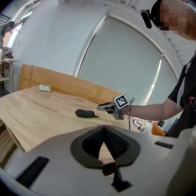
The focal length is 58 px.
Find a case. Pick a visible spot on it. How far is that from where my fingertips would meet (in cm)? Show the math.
Where the fingertips would meet: pixel (106, 123), depth ≈ 11.0 cm
Case: pixel (84, 113), depth ≈ 43.3 cm
Ahead = object depth − fingertip depth = 43.3 − 11.0 = 32.3 cm
Right of the fingertips ≈ -15.2 cm
Down from the fingertips ≈ 7.2 cm
Total distance = √(ahead² + right² + down²) = √(32.3² + (-15.2)² + 7.2²) = 36.4 cm
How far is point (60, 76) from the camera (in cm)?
65.9
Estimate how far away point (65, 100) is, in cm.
58.5
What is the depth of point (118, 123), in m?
0.534
